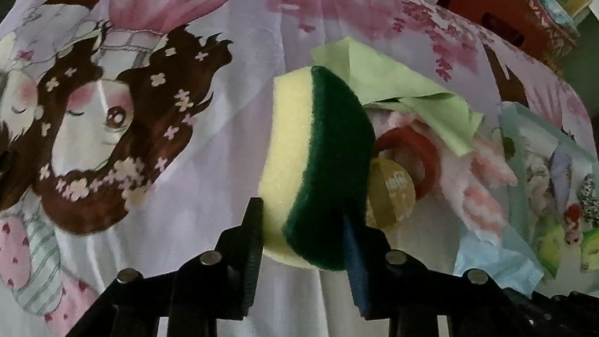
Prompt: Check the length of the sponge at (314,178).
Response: ~92 millimeters

